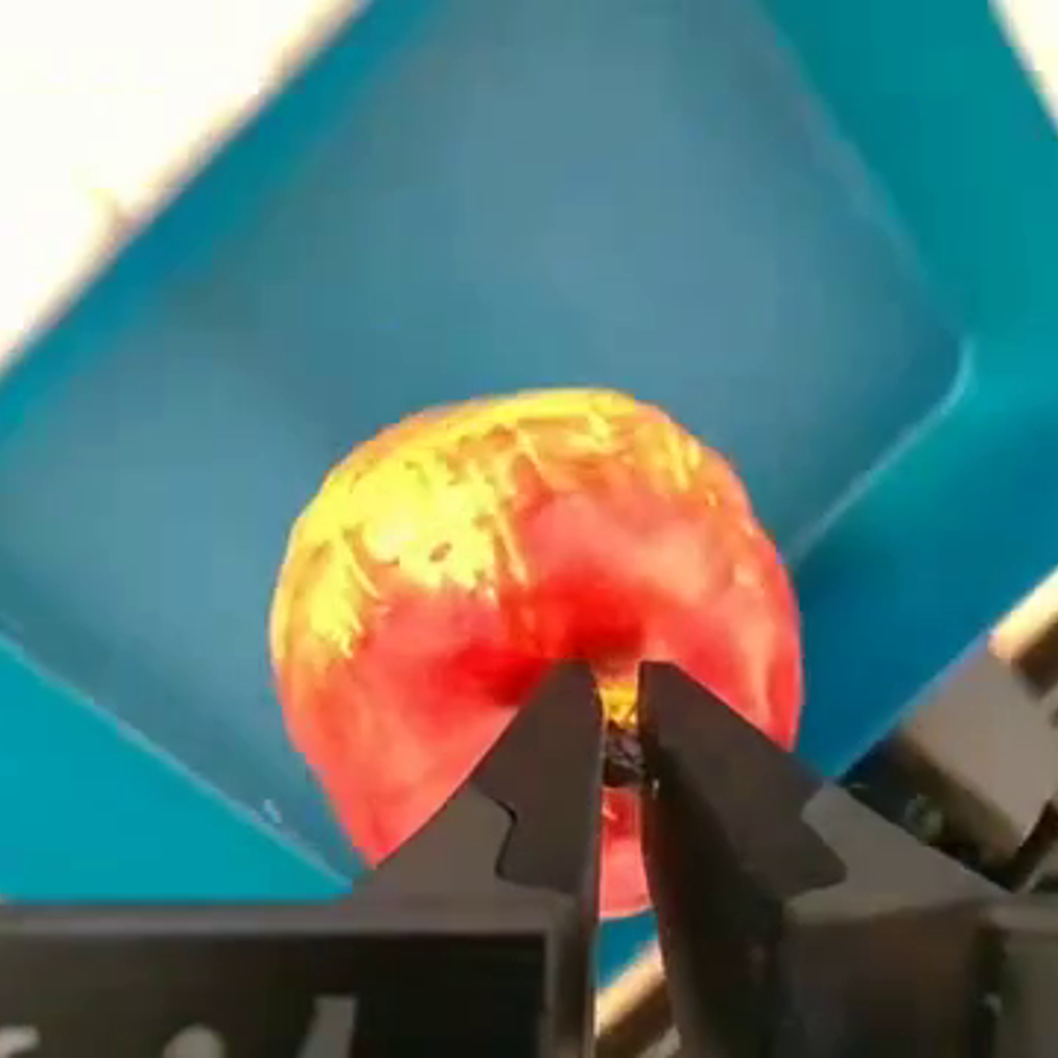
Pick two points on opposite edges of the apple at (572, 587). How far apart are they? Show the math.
Real size: about 6.6 cm
Endpoints: (277, 671), (763, 534)
Size in the image = sqrt((763 - 277)^2 + (671 - 534)^2) = 505 px
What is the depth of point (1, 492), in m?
0.225
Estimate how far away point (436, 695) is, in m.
0.110
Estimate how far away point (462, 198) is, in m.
0.227
